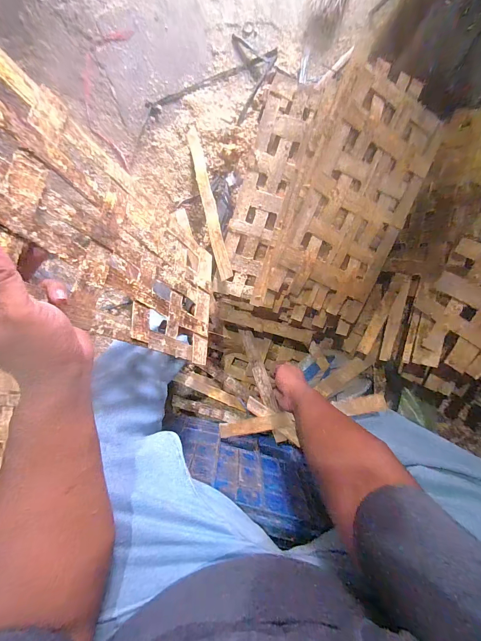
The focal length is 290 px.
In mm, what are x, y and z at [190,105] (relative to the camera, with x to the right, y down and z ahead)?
(-125, -536, 730)

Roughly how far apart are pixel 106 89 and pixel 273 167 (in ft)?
1.575

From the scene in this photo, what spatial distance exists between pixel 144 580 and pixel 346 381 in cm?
55.2

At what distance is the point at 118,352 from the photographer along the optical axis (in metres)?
0.515

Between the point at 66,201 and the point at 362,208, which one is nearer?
the point at 66,201

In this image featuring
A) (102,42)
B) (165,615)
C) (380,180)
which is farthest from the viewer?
(102,42)

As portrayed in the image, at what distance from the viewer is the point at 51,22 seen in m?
0.687

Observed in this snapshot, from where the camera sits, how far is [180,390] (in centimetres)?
80.9

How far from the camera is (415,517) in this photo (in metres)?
0.282

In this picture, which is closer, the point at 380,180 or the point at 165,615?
the point at 165,615

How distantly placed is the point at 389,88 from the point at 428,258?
13.37 inches

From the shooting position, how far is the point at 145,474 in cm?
38.2

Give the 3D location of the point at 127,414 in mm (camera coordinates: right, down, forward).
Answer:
(-172, 143, 450)

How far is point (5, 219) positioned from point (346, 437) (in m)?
0.457

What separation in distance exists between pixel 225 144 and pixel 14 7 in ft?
1.866

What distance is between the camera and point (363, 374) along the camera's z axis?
710 millimetres

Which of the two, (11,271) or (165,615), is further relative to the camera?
(165,615)

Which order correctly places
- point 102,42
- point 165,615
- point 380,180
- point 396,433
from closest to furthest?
point 165,615 < point 396,433 < point 380,180 < point 102,42

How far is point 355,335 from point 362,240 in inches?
9.97

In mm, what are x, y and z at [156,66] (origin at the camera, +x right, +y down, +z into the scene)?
(-204, -615, 710)

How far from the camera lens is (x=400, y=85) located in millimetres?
562

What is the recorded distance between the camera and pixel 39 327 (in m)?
0.233

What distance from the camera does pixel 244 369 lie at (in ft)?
2.496
